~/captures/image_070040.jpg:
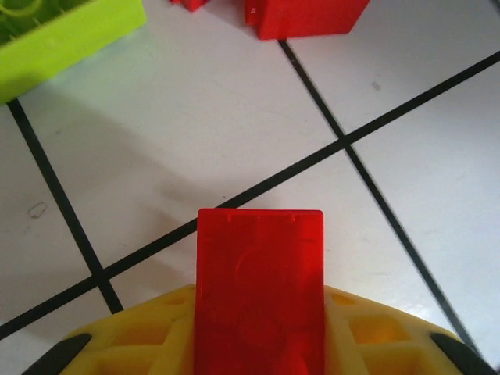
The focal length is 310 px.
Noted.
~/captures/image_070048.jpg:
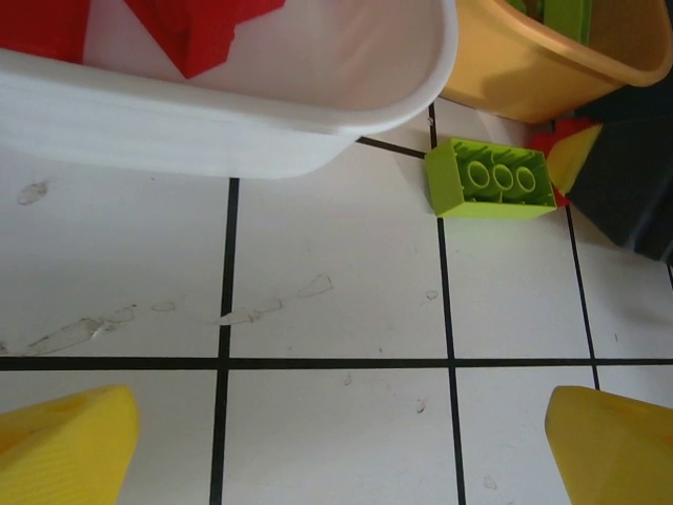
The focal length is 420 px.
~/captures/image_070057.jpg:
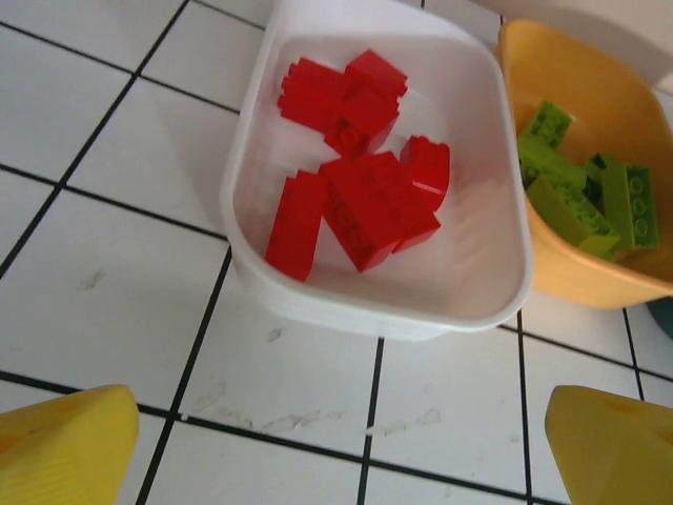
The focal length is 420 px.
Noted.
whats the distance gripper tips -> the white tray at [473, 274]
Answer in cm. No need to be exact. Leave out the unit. 18
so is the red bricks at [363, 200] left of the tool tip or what No
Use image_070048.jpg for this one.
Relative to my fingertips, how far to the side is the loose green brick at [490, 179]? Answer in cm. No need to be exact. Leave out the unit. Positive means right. +7
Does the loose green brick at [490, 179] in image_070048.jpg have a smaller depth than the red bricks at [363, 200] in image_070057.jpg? Yes
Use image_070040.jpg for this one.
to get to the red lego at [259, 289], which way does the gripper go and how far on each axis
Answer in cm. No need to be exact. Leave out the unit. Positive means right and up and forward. [+0, +4, -3]
